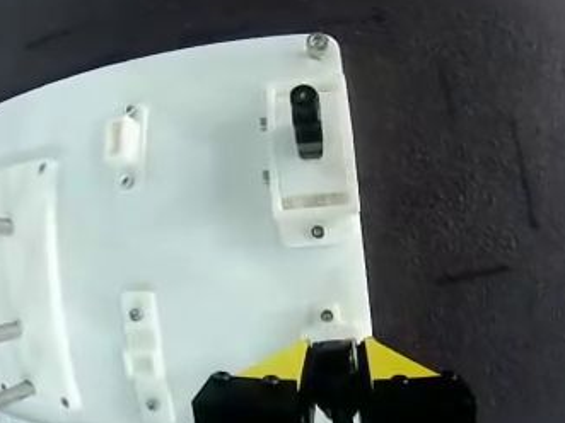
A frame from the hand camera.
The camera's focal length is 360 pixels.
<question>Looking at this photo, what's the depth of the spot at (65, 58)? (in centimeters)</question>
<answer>17 centimeters</answer>
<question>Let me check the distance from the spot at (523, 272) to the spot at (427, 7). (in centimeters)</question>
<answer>14 centimeters</answer>
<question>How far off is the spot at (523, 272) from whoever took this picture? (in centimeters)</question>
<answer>13 centimeters</answer>
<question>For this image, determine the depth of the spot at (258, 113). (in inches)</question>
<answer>6 inches</answer>
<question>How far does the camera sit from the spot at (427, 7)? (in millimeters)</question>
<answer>153 millimeters</answer>
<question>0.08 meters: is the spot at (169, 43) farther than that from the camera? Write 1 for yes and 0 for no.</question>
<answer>1</answer>
